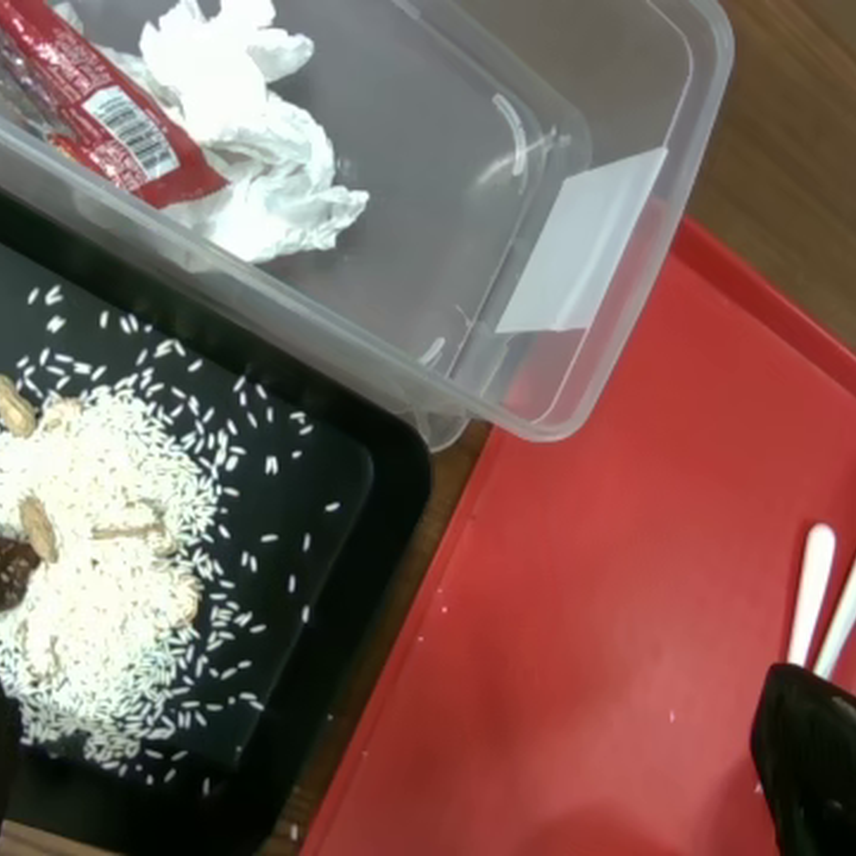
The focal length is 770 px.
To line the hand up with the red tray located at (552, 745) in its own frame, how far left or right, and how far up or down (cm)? Move the gripper 8.3 cm right and 23.9 cm down.
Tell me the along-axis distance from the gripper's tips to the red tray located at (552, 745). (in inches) Roughly 8.1 in ahead of the tips.
